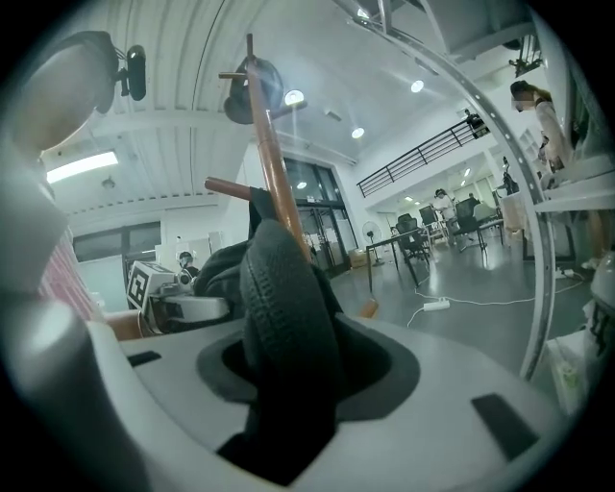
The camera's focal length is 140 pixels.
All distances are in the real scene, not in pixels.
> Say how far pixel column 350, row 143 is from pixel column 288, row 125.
~257 centimetres
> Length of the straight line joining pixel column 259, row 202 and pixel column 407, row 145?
~632 centimetres
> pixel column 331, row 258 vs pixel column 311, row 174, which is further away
Pixel column 311, row 174
